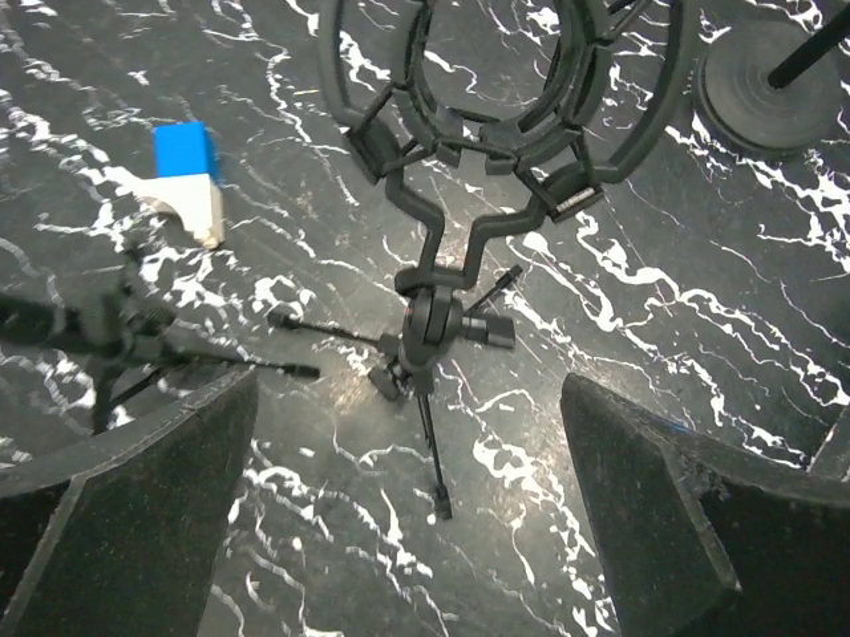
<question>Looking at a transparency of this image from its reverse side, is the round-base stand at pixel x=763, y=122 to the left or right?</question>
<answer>left</answer>
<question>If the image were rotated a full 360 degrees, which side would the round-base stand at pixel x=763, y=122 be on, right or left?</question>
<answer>right</answer>
